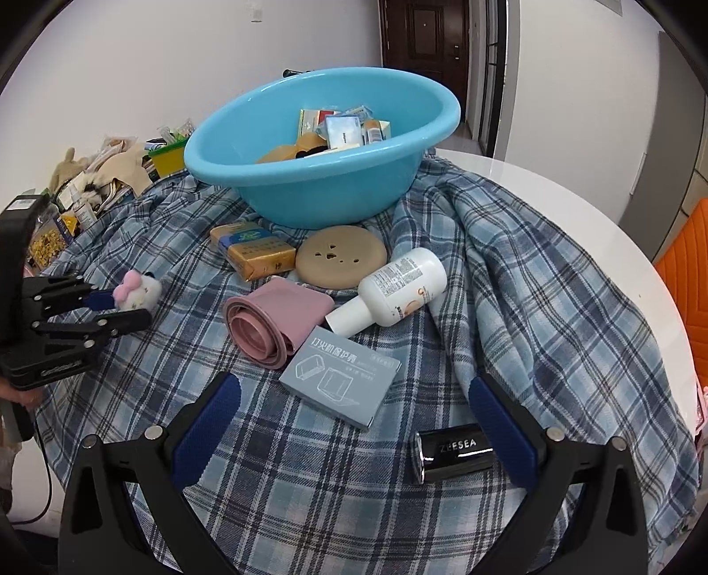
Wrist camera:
Comparing the point at column 142, row 184 and the black cylinder marked ZEESEA at pixel column 456, row 451, the more distant object is the point at column 142, row 184.
Comparing the point at column 233, row 315 and the point at column 370, row 95, the more distant object is the point at column 370, row 95.
The point at column 532, row 334 sits 18.2 centimeters from the camera.
In the real scene, the point at column 532, row 334 and the black cylinder marked ZEESEA at pixel column 456, row 451 are separated by 12.3 centimeters, point to point.
